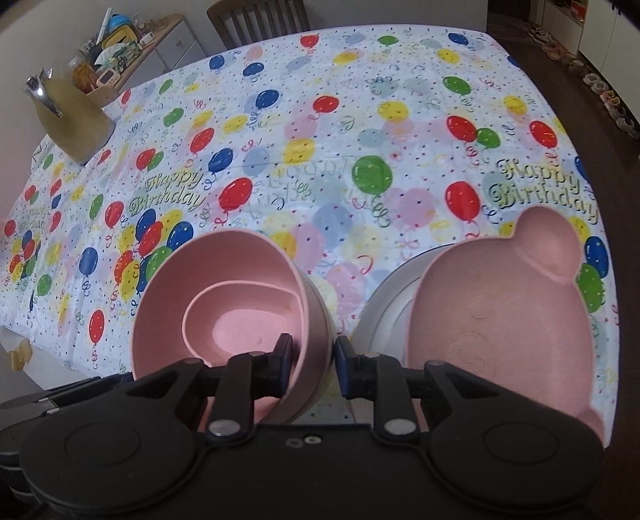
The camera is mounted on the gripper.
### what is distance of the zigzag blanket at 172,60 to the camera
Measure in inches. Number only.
not in view

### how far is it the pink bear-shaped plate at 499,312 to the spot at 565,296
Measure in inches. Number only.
2.4

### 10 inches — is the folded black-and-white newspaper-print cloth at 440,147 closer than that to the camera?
folded black-and-white newspaper-print cloth not found

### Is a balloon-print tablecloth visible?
yes

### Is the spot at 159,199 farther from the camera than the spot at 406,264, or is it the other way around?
spot at 159,199

